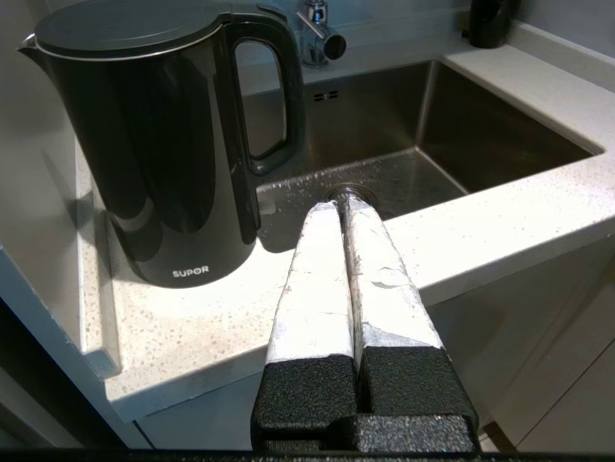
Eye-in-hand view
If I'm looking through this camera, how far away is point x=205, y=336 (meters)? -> 0.370m.
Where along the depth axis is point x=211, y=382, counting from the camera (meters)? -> 0.370m.
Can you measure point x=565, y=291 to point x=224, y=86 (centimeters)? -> 55.6cm.
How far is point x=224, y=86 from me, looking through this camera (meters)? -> 0.307m.
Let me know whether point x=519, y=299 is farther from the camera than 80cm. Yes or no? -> No.
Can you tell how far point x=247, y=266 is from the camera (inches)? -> 16.7in.
